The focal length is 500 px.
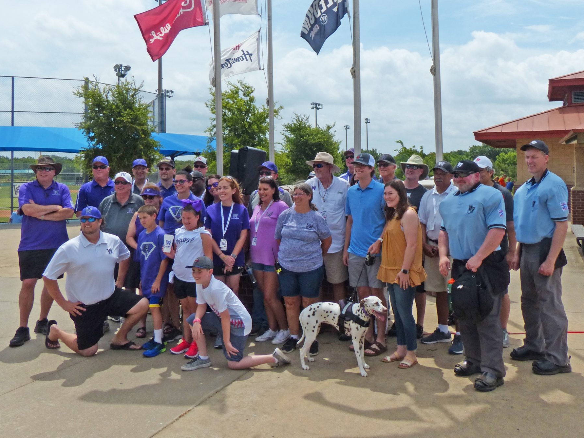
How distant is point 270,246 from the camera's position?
17.9 feet

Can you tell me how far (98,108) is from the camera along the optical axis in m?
19.0

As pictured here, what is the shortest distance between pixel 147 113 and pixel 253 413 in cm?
1786

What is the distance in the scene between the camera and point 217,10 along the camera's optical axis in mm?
10197

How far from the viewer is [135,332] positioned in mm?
6097

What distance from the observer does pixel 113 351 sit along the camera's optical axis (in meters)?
5.32

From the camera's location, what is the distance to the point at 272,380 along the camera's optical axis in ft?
14.4

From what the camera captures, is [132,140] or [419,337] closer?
[419,337]

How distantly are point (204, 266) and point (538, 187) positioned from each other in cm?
307

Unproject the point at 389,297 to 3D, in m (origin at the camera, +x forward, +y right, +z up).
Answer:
(4.89, 0.96, -0.77)

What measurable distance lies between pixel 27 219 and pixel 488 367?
204 inches

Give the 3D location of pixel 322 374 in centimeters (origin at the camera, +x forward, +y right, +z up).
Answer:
(453, 27, -142)

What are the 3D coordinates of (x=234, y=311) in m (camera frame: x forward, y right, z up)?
(4.70, -0.54, -0.88)

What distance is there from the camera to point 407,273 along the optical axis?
4.59 m

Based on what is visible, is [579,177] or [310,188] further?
[579,177]

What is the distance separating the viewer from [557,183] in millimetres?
4338

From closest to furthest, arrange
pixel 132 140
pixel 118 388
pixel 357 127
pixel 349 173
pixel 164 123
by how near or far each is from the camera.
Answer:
pixel 118 388 < pixel 349 173 < pixel 357 127 < pixel 132 140 < pixel 164 123

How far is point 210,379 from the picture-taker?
442 centimetres

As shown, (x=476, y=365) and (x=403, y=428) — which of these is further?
(x=476, y=365)

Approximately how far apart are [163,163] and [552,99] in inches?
750

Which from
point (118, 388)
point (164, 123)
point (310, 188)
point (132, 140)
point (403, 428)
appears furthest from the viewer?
point (164, 123)

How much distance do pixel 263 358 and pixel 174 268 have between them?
4.63 feet

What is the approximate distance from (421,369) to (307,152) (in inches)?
1320
